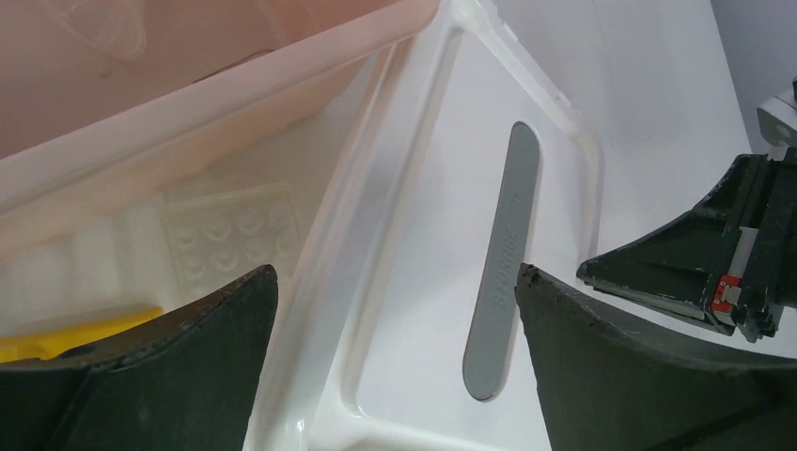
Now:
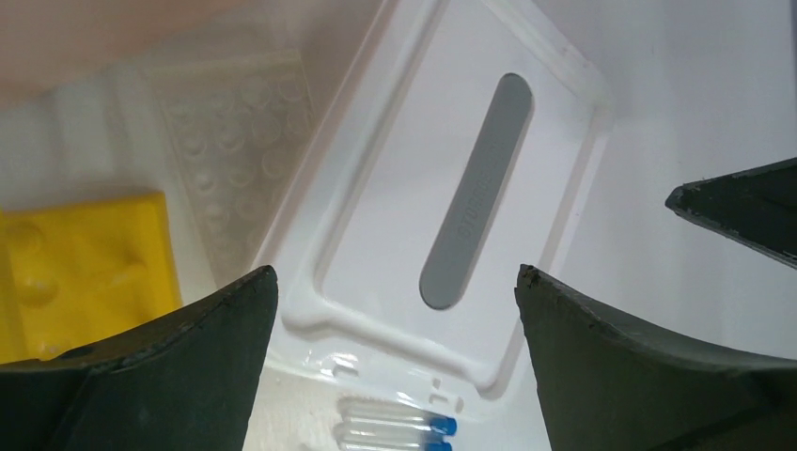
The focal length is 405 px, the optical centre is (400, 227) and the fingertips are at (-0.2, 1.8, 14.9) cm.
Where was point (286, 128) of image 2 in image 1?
[276, 246]
